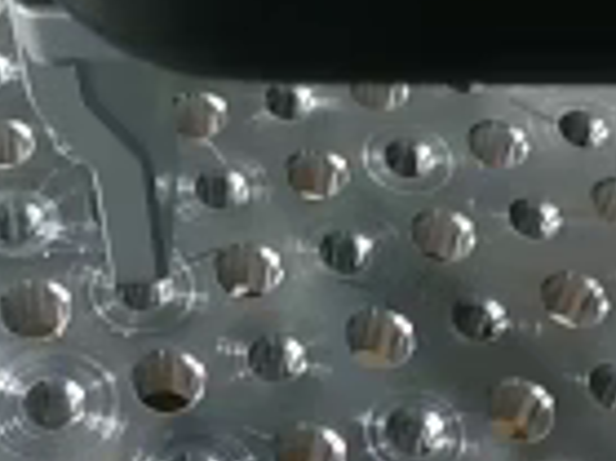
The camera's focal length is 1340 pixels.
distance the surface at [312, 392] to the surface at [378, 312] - 1.6 centimeters.
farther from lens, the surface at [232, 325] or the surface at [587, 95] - The surface at [587, 95].
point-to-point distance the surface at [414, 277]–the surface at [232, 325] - 2.6 centimeters.
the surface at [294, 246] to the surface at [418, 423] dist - 3.1 centimeters.
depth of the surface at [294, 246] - 18.5 centimeters.
